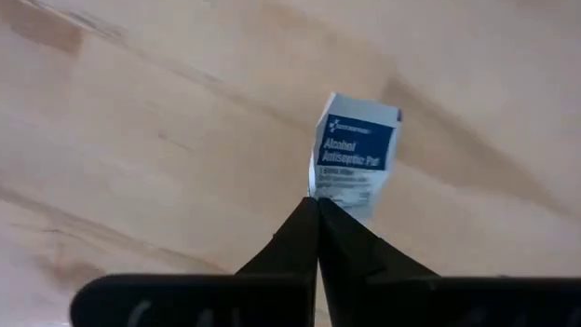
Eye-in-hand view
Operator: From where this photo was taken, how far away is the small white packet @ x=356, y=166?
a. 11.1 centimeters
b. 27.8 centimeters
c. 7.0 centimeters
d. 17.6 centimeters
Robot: a.
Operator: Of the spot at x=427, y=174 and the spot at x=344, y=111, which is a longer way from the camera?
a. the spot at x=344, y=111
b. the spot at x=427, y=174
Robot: b.
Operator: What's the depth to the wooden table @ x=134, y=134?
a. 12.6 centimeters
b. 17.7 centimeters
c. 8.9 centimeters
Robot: a.
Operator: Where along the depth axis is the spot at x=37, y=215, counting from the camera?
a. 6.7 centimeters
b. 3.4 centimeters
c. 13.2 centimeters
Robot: c.
